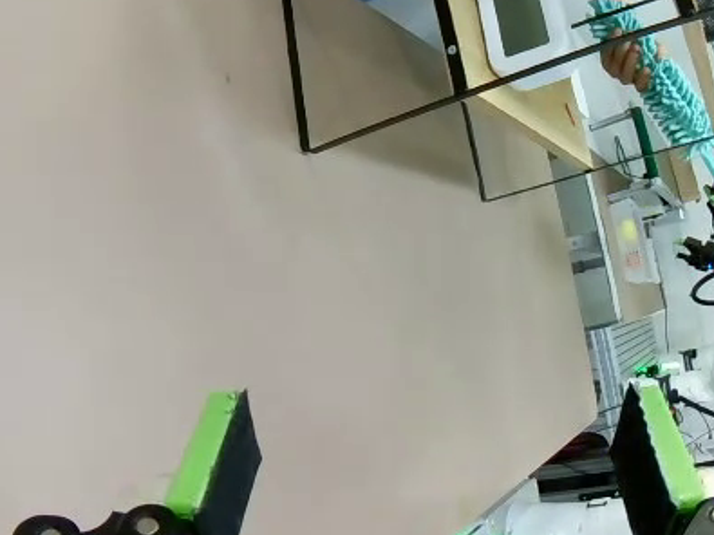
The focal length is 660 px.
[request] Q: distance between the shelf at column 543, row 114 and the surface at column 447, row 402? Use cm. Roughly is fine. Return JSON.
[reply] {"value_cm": 32}
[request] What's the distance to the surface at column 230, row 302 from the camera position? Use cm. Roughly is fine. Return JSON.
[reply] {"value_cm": 45}
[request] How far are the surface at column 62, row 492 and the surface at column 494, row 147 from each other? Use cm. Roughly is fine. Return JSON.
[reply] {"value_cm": 82}
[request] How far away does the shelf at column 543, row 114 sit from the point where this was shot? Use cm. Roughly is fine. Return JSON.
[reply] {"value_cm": 64}
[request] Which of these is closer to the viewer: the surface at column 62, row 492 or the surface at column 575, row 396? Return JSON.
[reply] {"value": "surface at column 62, row 492"}
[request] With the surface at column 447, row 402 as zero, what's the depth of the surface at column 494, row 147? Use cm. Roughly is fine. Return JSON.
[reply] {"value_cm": 29}
